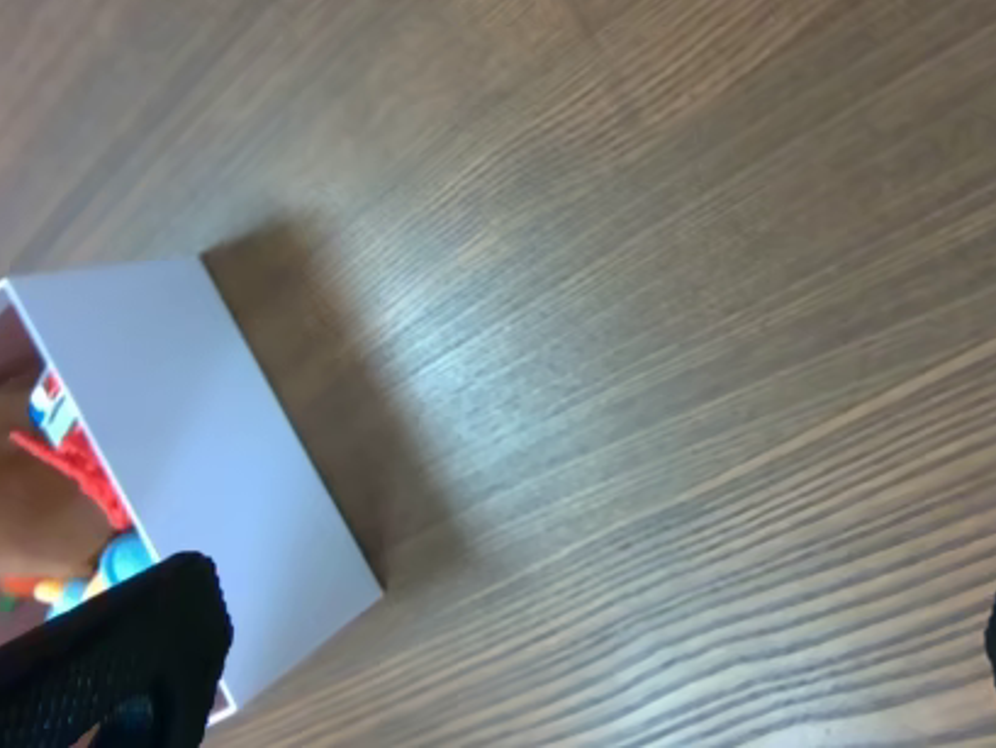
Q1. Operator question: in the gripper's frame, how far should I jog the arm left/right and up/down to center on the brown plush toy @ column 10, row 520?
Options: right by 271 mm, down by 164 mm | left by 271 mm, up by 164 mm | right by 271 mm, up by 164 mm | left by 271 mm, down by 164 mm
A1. left by 271 mm, down by 164 mm

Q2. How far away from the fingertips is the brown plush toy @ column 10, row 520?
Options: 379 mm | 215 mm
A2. 379 mm

